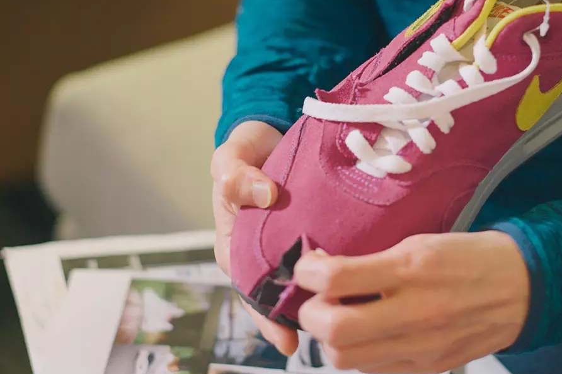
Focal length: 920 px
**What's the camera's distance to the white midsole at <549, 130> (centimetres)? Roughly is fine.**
Approx. 59 cm.

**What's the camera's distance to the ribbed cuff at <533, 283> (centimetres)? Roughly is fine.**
Approx. 49 cm.

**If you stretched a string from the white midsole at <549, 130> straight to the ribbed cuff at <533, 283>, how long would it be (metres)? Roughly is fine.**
Approx. 0.13 m.

